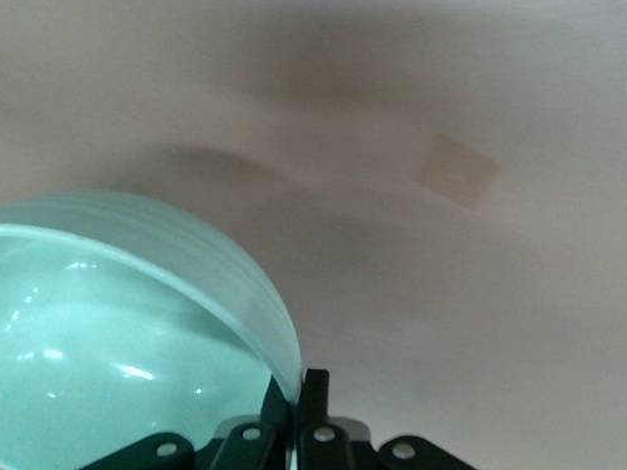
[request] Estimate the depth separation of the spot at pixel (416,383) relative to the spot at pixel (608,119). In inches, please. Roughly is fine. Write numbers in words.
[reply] Three inches
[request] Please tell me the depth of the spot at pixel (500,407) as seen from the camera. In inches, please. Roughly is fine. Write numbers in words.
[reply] Ten inches
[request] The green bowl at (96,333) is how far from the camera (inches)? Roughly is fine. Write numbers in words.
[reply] Eight inches
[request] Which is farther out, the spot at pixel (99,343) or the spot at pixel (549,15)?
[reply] The spot at pixel (99,343)
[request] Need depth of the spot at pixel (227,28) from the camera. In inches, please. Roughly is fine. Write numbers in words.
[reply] Eight inches
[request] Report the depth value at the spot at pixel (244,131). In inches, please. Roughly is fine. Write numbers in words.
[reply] Eight inches
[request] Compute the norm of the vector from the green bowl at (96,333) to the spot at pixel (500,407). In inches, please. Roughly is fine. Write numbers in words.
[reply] Eight inches
